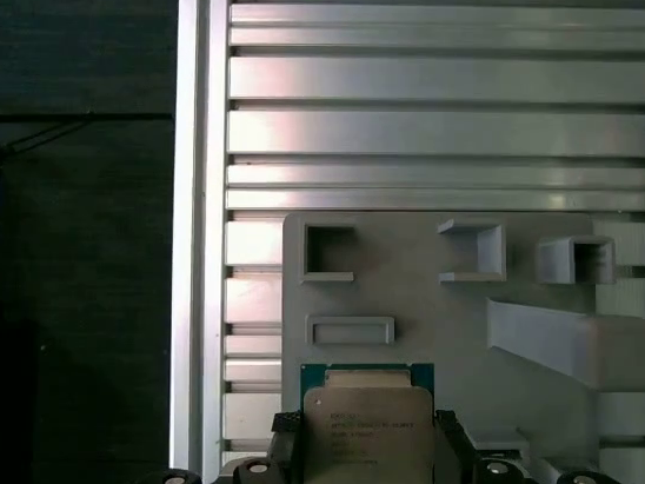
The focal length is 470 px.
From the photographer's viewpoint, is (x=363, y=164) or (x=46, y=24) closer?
(x=363, y=164)

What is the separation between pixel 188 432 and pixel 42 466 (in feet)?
3.556

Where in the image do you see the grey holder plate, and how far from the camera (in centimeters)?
(436, 304), 31.8 centimeters

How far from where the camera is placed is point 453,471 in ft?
0.402

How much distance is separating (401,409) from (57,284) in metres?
1.231

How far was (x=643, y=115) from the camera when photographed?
1.086 feet

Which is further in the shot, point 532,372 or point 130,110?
point 130,110

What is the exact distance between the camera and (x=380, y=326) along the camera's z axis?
308 millimetres

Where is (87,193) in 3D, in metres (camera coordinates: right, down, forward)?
(-0.592, -0.122, 1.194)

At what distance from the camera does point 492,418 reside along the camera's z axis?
31.2 cm

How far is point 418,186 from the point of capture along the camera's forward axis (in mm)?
332

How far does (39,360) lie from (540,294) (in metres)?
1.217

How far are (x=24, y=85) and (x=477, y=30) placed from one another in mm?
1276

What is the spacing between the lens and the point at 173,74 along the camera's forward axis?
1212 mm

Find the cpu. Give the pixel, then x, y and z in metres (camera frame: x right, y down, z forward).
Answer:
[367,449], at (0.015, 0.067, 0.150)

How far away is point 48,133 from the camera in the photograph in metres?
1.104

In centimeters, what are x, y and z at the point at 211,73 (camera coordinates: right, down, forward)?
(-8.0, -12.1, 34.0)

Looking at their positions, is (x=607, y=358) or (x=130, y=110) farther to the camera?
(x=130, y=110)

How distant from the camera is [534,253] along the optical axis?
32.0cm
